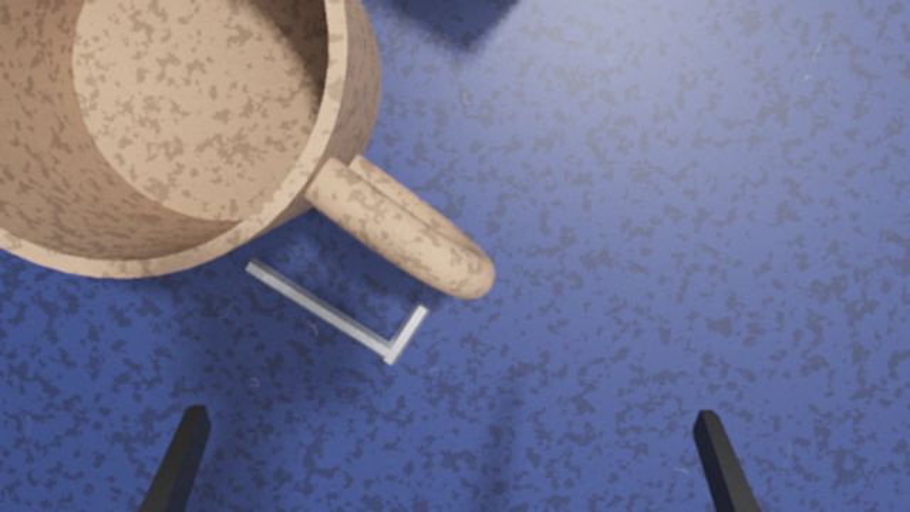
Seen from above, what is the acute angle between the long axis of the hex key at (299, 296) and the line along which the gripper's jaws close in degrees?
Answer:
Roughly 33°
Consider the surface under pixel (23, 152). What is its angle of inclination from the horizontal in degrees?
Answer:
Roughly 90°
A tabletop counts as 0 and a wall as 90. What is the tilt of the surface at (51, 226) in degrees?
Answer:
Roughly 90°
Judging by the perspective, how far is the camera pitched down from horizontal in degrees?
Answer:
Roughly 81°
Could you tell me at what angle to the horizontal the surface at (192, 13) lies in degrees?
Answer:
Roughly 0°
